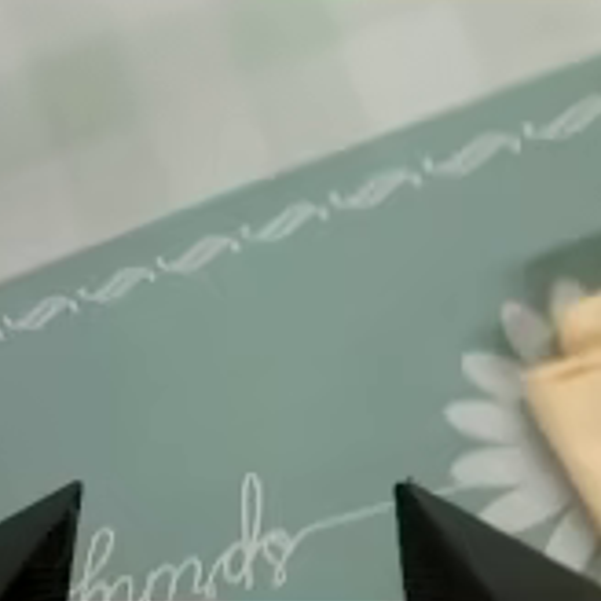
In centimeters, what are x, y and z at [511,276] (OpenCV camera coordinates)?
(7.8, -0.9, 32.2)

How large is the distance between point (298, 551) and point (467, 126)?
0.576 feet

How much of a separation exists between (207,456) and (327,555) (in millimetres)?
61

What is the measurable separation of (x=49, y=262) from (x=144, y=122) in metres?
0.071

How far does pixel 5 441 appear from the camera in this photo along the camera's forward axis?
0.351 metres

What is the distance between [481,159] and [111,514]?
20.4cm

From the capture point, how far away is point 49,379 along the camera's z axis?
349 millimetres

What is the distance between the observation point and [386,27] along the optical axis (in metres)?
0.335

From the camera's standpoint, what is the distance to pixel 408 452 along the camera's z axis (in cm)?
32.3

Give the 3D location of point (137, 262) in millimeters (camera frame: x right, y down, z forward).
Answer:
(-67, -16, 344)

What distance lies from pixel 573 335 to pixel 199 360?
142 millimetres

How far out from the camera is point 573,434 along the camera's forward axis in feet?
1.000

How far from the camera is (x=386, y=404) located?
324mm

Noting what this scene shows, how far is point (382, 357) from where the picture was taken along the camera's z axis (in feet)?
1.069

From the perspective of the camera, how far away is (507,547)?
0.512ft

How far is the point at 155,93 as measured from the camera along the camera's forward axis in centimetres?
34.9

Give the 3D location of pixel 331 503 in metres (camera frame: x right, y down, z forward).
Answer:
(0.012, 0.079, 0.325)

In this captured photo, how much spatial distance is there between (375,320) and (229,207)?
7.5cm
